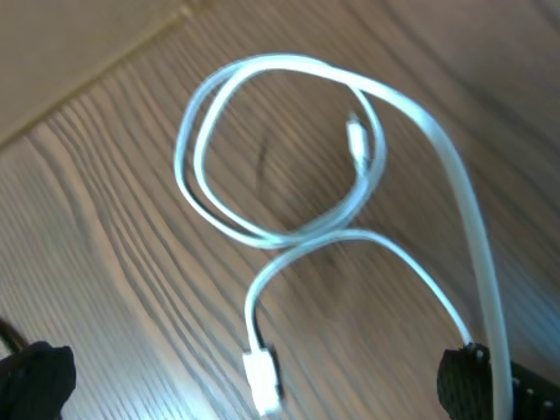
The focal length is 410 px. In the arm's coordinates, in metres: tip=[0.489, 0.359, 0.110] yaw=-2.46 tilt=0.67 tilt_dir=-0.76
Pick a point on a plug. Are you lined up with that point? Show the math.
Plug: at (260, 362)
Where the gripper would land if lowered straight down: (279, 336)
Gap right in the picture ~ -0.009 m
Gap up in the picture ~ -0.013 m
Picture right, in the arm's axes = (cos(yaw), sin(yaw)) = (cos(-2.46), sin(-2.46)) = (-0.777, -0.630)
Picture up, in the arm's axes = (-sin(yaw), cos(yaw)) = (0.630, -0.777)
Move = gap right * picture right + gap up * picture up = -0.009 * (-0.777, -0.630) + (-0.013) * (0.630, -0.777) = (-0.001, 0.016) m
New position = tip + move = (0.489, 0.359) + (-0.001, 0.016) = (0.488, 0.375) m
Distance to move = sqrt((-0.001)**2 + 0.016**2) = 0.016 m
Lined up (within 0.02 m)? 0.016 < 0.02, so yes
